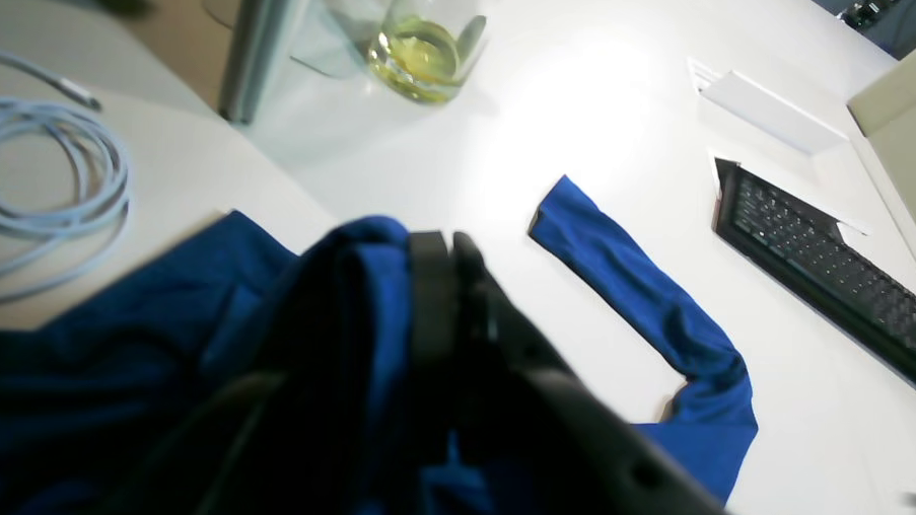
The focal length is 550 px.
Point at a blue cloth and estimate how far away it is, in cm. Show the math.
Pixel: (707, 436)
Edges: (550, 192), (741, 464)
Size in pixels = √((741 - 550)² + (464 - 192)²) = 332 px
Real size ≈ 28.5 cm
Depth = focal length · real size / size in pixels = 550 · 28.5 / 332 = 47.2 cm
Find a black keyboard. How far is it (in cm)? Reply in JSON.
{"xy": [770, 223], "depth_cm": 65.5}
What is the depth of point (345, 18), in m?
0.530
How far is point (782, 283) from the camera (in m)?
0.630
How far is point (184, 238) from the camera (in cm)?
35.3
